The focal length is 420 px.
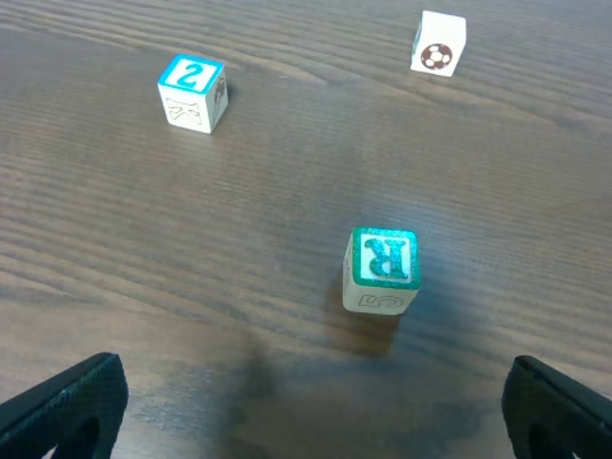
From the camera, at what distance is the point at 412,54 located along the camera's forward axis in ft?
1.000

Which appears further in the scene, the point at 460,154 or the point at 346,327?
the point at 460,154

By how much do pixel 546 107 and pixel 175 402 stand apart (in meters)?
0.299

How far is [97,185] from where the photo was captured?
23.3 centimetres

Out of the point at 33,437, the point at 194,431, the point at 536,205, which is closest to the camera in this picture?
the point at 33,437

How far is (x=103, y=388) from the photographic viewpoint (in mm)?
88

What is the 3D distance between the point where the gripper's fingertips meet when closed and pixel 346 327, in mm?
106

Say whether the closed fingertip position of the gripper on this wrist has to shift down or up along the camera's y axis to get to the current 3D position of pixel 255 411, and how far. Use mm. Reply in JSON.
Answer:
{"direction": "down", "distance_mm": 44}

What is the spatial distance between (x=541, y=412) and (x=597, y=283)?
177 mm

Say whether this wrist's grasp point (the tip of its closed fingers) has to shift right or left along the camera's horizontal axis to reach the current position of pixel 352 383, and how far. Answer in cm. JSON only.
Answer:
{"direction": "right", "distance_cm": 2.1}

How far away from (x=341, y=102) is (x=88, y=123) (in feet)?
0.528

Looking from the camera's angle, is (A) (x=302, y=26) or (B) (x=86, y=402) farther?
(A) (x=302, y=26)

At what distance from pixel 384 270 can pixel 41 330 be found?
15.8 centimetres

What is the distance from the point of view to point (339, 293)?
20.7cm

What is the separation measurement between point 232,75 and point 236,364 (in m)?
0.196

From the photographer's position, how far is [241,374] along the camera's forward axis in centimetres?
18.4

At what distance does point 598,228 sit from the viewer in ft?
0.776

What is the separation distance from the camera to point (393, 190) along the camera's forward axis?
0.795ft

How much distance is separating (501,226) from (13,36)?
1.161 feet

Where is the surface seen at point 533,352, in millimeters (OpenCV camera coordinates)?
(110, 59, 196)

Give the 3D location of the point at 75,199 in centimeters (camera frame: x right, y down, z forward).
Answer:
(-12.6, -1.6, 22.7)

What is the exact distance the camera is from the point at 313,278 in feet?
0.690

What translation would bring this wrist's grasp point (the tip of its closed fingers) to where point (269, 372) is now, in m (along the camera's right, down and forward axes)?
(-0.017, 0.030, 0.090)

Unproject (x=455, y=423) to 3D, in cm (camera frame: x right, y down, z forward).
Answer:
(6.5, 8.5, 17.8)

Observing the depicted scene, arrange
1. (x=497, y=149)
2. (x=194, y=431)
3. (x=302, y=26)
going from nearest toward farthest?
(x=194, y=431), (x=497, y=149), (x=302, y=26)

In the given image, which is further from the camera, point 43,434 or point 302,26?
point 302,26

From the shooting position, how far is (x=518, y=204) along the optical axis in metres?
0.243
